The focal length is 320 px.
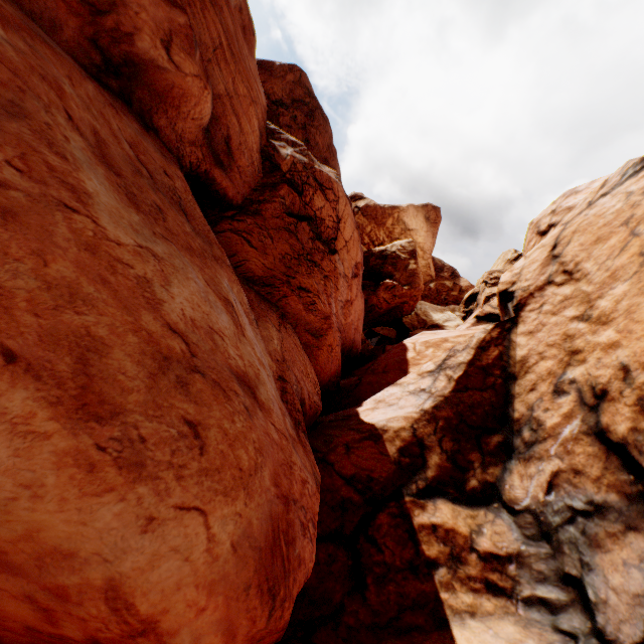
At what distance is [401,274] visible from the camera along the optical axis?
4103 centimetres

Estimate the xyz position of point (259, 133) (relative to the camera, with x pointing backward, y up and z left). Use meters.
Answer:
(-19.02, 11.14, 3.71)

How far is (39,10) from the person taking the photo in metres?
8.70

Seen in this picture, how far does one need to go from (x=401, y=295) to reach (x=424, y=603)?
34.1m

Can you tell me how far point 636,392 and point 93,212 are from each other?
12346 mm

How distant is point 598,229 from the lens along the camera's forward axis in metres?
11.1

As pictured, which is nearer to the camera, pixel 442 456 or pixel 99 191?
pixel 99 191

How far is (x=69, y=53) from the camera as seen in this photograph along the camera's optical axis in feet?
31.2

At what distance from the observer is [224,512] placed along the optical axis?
4.64 m

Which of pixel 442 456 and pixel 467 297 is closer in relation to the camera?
pixel 442 456

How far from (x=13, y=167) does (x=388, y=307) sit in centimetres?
3872

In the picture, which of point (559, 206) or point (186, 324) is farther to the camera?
point (559, 206)

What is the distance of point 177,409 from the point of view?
4.81 metres

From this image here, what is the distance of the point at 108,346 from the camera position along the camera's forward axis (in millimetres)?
4586

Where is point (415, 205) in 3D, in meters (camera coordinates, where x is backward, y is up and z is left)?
(-56.44, 20.37, -16.31)

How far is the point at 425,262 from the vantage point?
57.3 meters

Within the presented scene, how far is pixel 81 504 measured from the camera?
12.4ft

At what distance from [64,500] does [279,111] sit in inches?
1680

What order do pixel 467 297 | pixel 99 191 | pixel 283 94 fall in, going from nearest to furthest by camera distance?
1. pixel 99 191
2. pixel 283 94
3. pixel 467 297

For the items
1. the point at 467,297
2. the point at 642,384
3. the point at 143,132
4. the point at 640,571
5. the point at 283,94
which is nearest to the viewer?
the point at 640,571

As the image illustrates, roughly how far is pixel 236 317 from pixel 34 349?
445cm

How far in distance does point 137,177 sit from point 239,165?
10.0 m

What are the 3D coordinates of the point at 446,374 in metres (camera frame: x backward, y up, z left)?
(-12.68, -2.08, -4.89)
